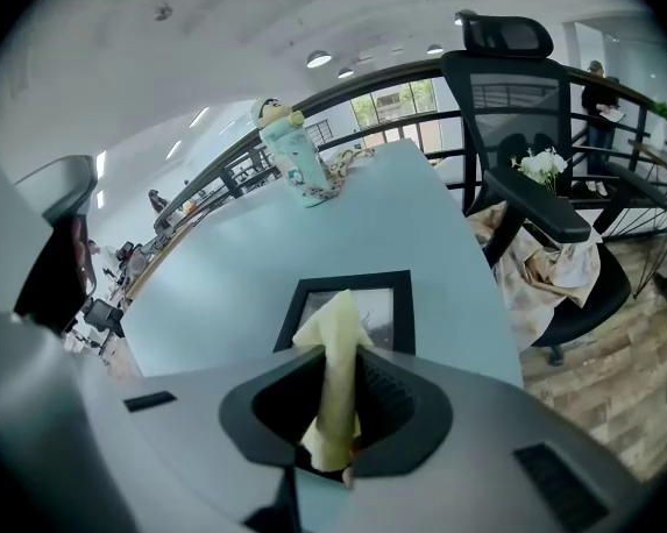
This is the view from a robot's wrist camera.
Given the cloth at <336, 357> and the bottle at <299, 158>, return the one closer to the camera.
the cloth
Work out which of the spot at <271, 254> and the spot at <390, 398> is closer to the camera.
the spot at <390, 398>
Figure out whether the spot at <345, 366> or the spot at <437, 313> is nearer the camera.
the spot at <345, 366>
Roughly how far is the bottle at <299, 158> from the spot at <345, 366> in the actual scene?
30.6 centimeters
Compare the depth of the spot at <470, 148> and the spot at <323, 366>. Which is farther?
the spot at <470, 148>
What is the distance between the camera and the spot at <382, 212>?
24.0 centimeters
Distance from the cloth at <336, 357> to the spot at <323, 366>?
1.0 centimeters
